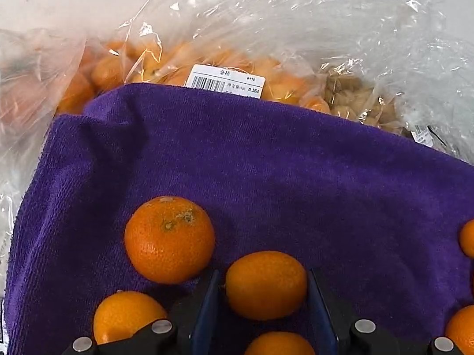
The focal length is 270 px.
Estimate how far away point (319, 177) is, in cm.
18.0
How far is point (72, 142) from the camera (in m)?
0.106
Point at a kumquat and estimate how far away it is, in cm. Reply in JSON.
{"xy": [266, 285], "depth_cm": 10.5}
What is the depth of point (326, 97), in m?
0.214
